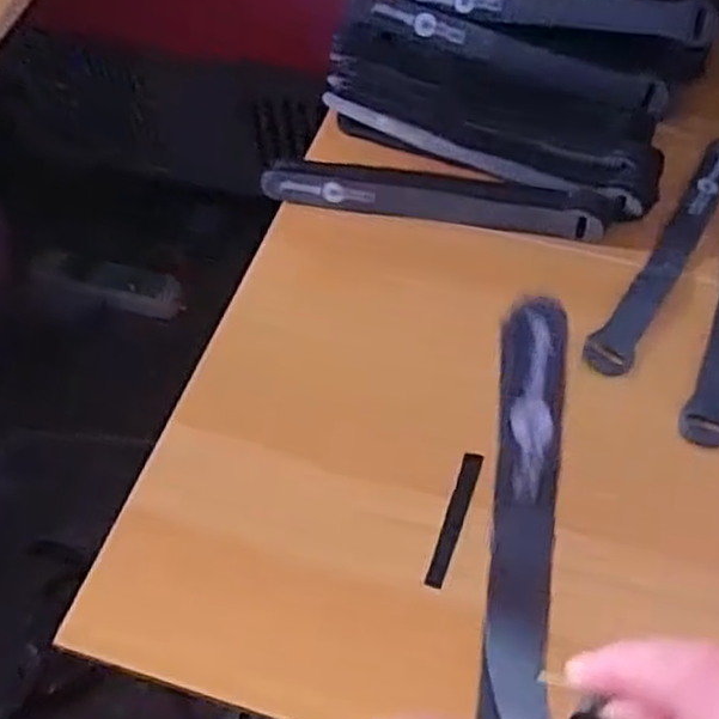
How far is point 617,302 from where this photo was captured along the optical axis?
48.1cm

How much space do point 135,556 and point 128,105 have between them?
82.0 centimetres

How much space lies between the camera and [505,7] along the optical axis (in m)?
0.603

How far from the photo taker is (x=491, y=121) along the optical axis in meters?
0.528

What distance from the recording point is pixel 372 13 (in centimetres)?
56.6

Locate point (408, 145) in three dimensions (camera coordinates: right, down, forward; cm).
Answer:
(3.1, -13.1, 53.9)

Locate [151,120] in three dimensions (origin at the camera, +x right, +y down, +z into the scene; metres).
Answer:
(-0.263, -0.302, 1.133)

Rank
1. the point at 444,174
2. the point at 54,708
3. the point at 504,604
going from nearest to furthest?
1. the point at 504,604
2. the point at 444,174
3. the point at 54,708

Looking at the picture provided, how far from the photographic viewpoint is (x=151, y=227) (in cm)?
117.7

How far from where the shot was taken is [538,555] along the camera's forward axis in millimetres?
277

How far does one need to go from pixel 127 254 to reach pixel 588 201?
0.790 metres

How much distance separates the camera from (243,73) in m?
1.164

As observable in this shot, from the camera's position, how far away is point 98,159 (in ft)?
3.629

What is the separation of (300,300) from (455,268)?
92 mm

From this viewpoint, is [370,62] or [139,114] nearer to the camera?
[370,62]

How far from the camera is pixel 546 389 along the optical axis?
27.3cm

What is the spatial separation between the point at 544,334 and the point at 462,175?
276 mm

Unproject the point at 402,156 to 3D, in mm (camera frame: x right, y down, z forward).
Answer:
(27, -124, 538)

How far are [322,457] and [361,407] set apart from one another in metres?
0.037

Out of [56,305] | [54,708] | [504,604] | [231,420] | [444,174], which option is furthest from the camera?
[56,305]

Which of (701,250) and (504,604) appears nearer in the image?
(504,604)

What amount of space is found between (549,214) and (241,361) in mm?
200

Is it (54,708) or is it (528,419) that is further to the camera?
(54,708)
